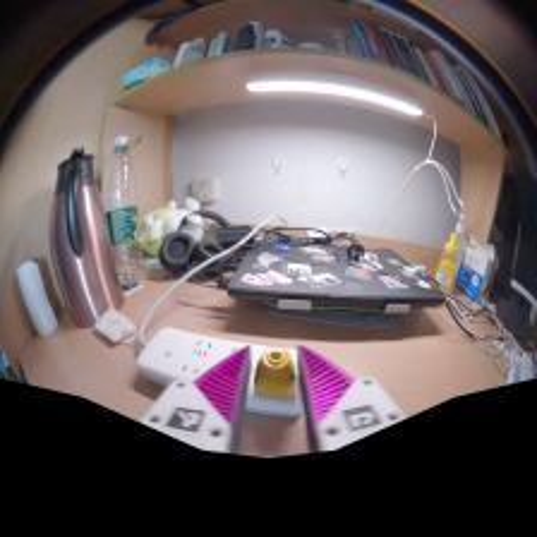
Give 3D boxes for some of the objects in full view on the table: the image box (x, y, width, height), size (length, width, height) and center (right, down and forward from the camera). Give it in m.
1. yellow bottle: [254, 350, 41, 48]; [0.032, 0.018, 0.077]; [0.005, 0.102, 0.159] m

